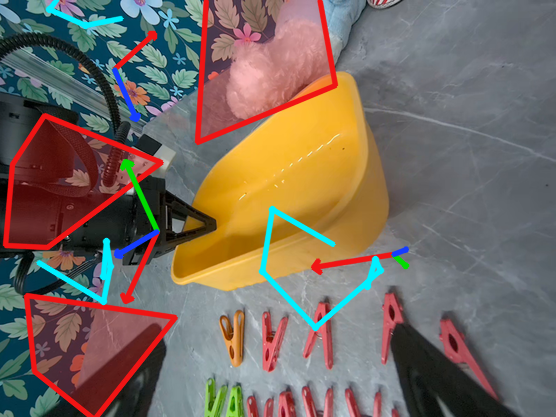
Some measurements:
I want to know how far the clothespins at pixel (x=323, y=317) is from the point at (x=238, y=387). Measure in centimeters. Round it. 14
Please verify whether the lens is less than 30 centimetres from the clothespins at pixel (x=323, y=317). yes
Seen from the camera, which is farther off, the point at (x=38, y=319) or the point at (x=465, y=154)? point at (x=38, y=319)
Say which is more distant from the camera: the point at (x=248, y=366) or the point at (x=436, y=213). point at (x=248, y=366)
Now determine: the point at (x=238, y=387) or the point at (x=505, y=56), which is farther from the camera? point at (x=238, y=387)
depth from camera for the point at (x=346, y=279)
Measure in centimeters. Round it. 25
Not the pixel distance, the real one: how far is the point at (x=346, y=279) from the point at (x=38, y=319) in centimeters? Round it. 70
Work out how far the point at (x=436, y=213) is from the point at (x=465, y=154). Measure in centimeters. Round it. 6
